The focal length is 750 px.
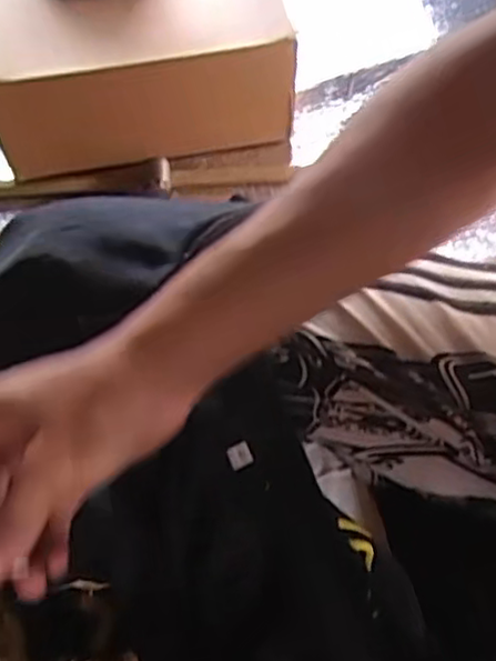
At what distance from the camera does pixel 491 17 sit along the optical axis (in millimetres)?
372

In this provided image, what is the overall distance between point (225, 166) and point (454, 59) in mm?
352

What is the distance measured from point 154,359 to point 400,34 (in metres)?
0.783

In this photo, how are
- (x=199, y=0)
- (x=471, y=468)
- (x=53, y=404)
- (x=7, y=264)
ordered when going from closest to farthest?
(x=53, y=404), (x=471, y=468), (x=7, y=264), (x=199, y=0)

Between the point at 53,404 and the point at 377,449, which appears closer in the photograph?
the point at 53,404

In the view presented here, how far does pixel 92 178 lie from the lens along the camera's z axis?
673mm

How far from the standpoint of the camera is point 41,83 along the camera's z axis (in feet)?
2.042

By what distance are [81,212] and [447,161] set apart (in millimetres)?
232

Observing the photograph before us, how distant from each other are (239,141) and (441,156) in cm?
35.8

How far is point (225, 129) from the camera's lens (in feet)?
2.246

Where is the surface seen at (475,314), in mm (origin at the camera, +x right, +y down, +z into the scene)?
(132, -9, 428)

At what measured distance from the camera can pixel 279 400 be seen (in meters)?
0.425

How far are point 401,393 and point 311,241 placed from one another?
102 mm

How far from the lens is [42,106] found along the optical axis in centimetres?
63.7

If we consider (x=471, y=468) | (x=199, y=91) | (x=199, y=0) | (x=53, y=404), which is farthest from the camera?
(x=199, y=0)

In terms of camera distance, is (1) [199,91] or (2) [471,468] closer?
(2) [471,468]

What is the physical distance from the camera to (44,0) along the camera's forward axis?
0.678 meters

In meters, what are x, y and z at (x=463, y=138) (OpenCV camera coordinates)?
(0.104, -0.092, 0.361)

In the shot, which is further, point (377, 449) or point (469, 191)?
point (377, 449)

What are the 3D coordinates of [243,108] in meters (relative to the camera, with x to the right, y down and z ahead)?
(-0.002, -0.191, 0.671)

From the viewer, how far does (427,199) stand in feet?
1.210

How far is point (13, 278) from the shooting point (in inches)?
18.07

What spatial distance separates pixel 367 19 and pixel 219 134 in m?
0.387
